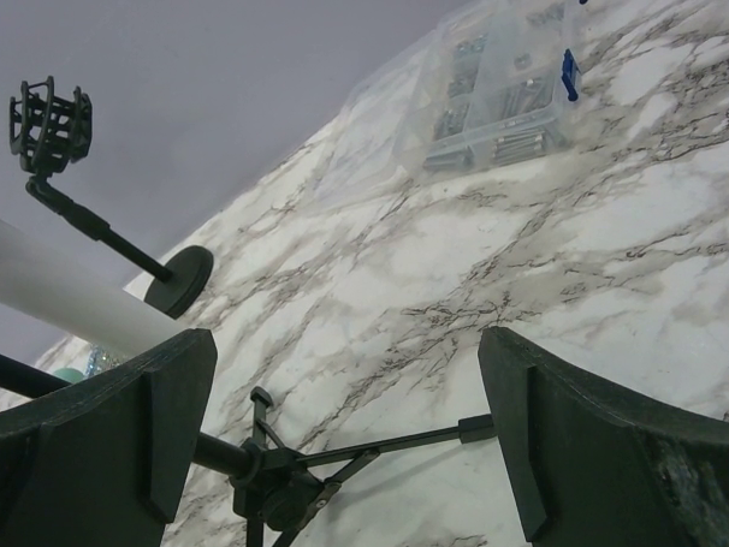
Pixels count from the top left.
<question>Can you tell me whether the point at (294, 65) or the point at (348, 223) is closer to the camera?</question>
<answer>The point at (348, 223).</answer>
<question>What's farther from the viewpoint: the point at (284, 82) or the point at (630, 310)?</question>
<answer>The point at (284, 82).</answer>
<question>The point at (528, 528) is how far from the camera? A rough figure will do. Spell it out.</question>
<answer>Eleven centimetres.</answer>
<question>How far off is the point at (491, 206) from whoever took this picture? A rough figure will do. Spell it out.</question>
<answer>Thirty-four centimetres.</answer>
